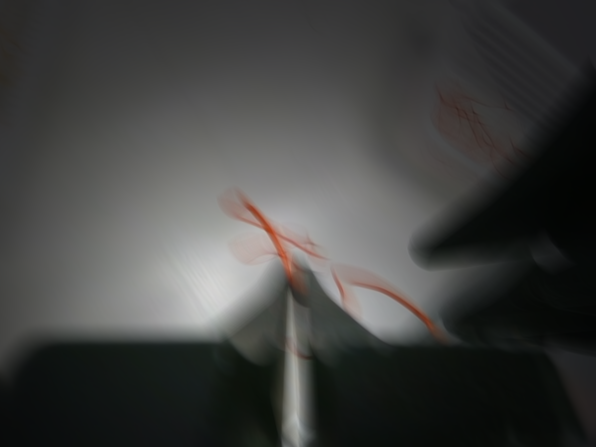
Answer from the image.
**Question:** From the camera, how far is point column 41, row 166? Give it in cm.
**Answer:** Around 34.9 cm.

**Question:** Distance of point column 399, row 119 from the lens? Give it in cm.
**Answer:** Around 53.4 cm.

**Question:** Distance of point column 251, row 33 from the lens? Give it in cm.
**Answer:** Around 46.3 cm.

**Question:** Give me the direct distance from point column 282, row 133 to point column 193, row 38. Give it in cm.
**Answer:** Around 15.3 cm.

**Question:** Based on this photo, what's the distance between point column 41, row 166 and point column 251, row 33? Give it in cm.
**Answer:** Around 29.1 cm.

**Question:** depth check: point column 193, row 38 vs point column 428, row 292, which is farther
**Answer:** Point column 428, row 292.

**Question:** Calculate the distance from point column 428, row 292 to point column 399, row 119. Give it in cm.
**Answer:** Around 25.2 cm.

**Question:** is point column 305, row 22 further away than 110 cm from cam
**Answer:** No.

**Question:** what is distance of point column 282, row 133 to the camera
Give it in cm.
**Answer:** Around 45.5 cm.

